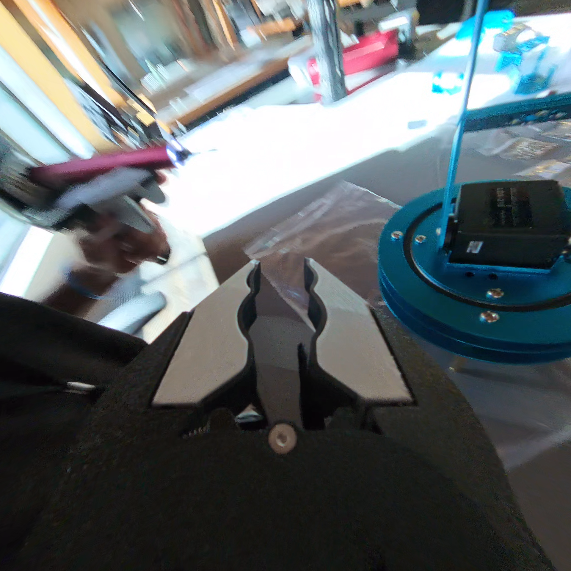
Looking through the camera, the point at (403, 252) is about 152 millimeters away.
Measured point to point, the point at (0, 1) and the point at (82, 568) are 5247 millimeters apart.
Of the point at (285, 362) and the point at (44, 13), the one with the larger depth is the point at (44, 13).
The z-distance from the camera to the point at (0, 1) is 2687 millimeters.
